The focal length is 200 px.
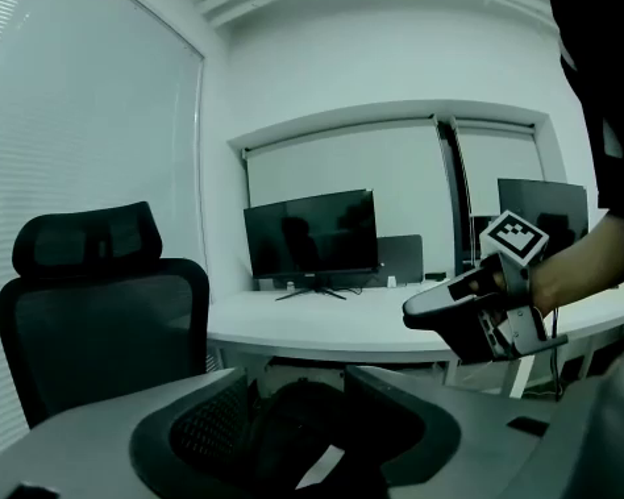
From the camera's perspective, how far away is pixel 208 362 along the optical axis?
36.72 inches

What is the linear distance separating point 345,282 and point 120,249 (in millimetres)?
997

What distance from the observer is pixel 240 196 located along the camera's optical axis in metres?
1.41

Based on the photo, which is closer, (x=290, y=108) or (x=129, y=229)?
(x=129, y=229)

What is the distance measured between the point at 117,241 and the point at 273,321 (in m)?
0.53

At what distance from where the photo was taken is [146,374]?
0.981 ft

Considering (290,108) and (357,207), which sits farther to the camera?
(290,108)

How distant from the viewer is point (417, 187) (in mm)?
1198

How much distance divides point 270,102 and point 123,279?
1.42 m

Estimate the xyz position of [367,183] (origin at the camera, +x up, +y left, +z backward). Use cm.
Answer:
(43.0, -36.3, -126.5)

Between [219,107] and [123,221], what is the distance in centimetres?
130.9

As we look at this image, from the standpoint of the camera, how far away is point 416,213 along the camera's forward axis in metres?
1.20

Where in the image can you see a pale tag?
(321, 465)

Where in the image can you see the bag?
(286, 423)

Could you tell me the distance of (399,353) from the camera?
1.452ft

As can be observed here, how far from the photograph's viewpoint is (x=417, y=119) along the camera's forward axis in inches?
46.68

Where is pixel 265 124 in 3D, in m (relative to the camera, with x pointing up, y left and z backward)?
(0.852, 0.299, -1.229)

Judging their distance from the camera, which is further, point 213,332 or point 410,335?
point 213,332

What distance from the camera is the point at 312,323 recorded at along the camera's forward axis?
62.4 cm
